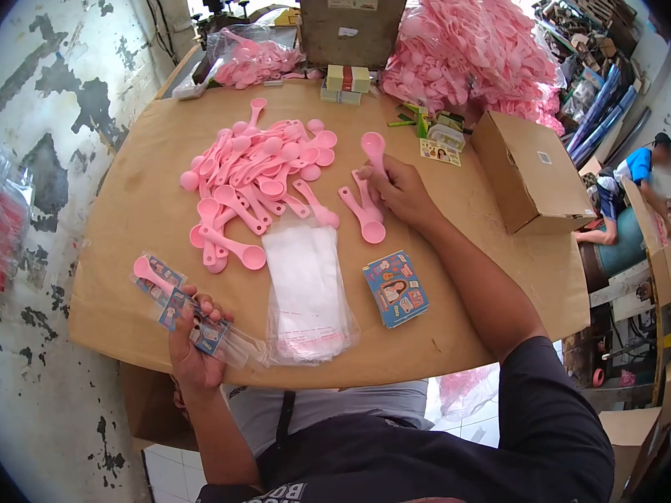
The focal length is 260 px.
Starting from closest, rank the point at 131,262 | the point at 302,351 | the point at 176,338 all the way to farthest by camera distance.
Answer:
the point at 176,338 < the point at 302,351 < the point at 131,262

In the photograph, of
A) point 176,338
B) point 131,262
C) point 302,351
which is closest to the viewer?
point 176,338

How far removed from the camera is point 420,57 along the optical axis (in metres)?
0.401

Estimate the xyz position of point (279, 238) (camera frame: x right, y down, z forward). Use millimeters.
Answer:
(-85, -20, 382)

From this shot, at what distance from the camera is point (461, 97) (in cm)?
46.9

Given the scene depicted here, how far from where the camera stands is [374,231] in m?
0.396

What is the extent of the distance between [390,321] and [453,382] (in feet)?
1.300

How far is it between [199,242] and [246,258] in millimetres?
82

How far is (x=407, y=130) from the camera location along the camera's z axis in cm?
50.8

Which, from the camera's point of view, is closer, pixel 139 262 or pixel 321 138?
pixel 139 262

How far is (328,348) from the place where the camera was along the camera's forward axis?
0.331 metres

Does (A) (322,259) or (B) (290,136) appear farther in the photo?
(B) (290,136)

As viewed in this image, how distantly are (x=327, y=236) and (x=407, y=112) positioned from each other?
0.386m

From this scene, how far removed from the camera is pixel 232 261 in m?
0.371

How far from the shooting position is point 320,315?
35.2 centimetres

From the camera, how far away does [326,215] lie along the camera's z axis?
405mm

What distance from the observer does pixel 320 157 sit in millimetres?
440

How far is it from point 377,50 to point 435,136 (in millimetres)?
240

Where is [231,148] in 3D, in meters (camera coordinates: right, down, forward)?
(-0.192, -0.189, 0.421)

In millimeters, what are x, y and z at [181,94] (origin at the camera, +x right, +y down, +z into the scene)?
(-403, -411, 493)

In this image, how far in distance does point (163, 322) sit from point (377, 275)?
31.2 centimetres

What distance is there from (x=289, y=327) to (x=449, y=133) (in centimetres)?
51.5

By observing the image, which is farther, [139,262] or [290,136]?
[290,136]
